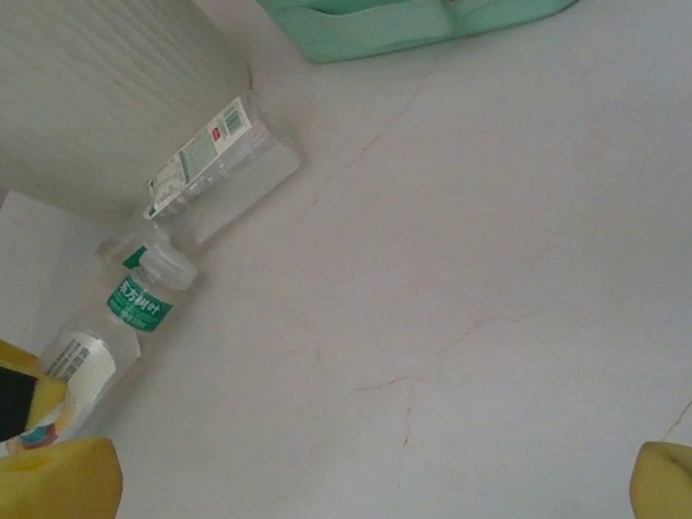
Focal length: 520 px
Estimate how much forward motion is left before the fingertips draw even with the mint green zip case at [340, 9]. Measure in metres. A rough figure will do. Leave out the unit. 0.34
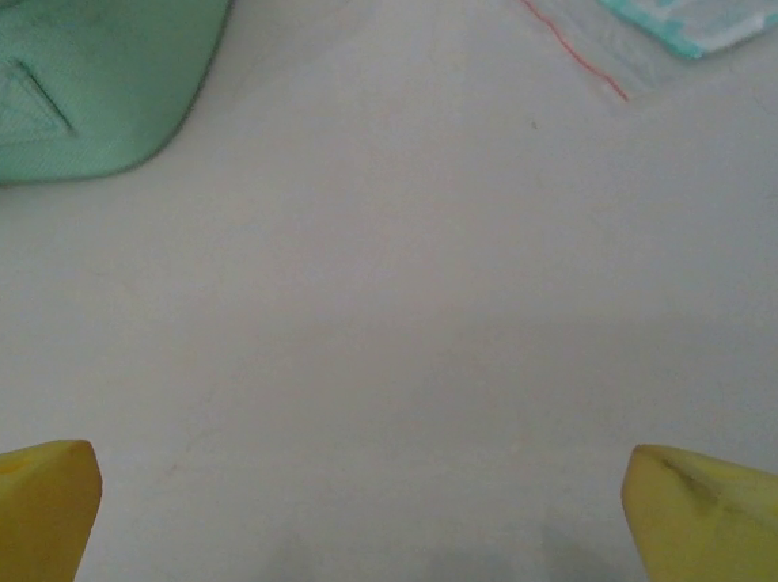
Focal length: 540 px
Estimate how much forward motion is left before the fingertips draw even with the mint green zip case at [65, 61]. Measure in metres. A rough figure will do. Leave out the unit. 0.13
